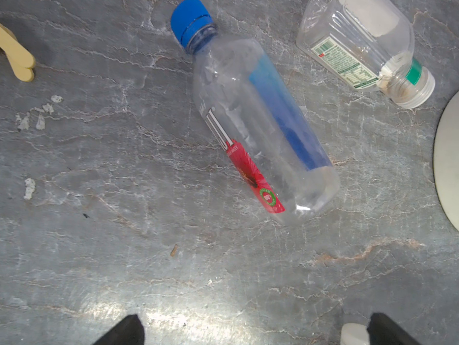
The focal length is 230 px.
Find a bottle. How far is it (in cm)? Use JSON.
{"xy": [250, 111], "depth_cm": 16.6}
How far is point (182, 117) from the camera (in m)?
0.210
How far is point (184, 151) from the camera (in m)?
0.211
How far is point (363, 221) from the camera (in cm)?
27.8
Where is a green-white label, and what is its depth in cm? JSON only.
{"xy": [333, 54], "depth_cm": 21.8}
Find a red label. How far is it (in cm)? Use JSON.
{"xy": [236, 152], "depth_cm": 17.7}
